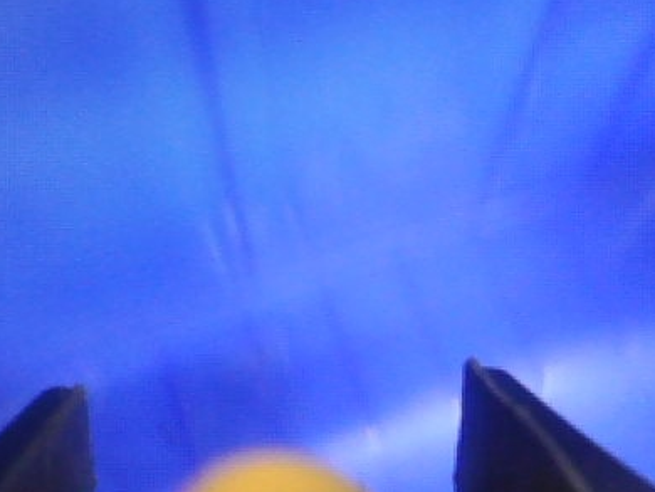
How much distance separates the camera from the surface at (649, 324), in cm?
23.4
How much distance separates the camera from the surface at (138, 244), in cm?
17.8
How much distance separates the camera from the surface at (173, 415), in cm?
21.9
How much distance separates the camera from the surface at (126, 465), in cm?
21.4
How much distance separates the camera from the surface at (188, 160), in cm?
15.9
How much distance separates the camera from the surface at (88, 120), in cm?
13.8
